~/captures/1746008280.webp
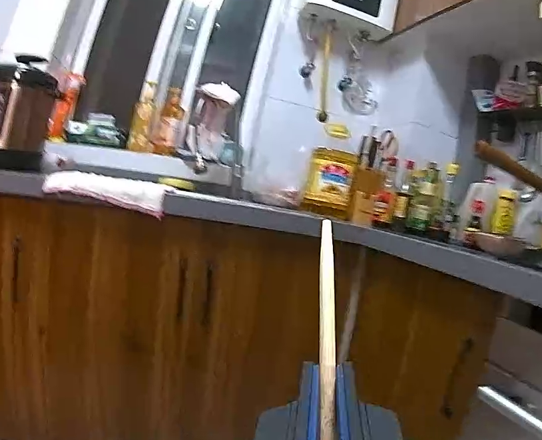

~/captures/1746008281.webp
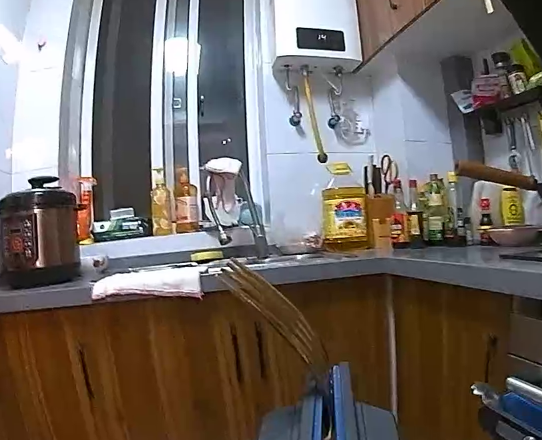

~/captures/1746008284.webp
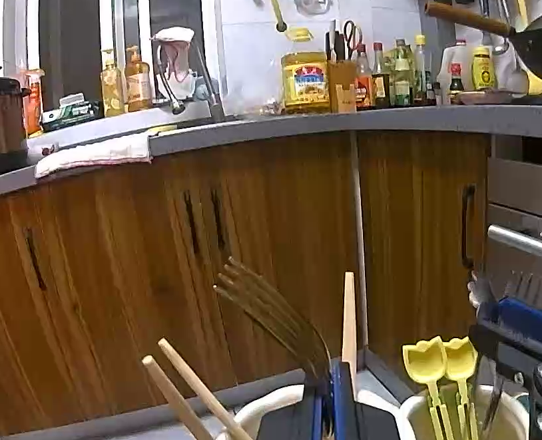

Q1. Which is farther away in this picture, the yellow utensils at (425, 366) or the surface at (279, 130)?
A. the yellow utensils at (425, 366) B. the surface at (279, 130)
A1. B

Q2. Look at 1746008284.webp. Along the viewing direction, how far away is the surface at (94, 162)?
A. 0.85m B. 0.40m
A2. A

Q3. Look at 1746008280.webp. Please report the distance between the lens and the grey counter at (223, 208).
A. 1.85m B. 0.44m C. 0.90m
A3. C

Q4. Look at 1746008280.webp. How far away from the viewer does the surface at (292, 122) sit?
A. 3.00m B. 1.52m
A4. B

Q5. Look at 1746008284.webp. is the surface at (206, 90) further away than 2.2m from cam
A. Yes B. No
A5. B

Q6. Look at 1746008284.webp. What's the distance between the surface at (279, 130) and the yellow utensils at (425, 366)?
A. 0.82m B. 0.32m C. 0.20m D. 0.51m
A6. A

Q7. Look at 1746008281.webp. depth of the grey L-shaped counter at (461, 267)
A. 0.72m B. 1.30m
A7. A

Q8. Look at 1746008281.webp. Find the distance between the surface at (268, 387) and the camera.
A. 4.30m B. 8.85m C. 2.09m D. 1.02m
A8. D

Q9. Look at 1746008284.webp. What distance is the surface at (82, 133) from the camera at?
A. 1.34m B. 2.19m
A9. A

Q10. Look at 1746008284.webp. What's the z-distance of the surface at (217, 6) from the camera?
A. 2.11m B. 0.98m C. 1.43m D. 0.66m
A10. C

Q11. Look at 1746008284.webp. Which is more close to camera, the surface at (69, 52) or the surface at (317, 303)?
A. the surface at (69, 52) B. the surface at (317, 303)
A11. B

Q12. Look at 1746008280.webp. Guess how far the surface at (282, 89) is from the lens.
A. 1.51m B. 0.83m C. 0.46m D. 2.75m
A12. A

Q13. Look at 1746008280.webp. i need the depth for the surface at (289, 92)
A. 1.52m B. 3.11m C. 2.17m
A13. A

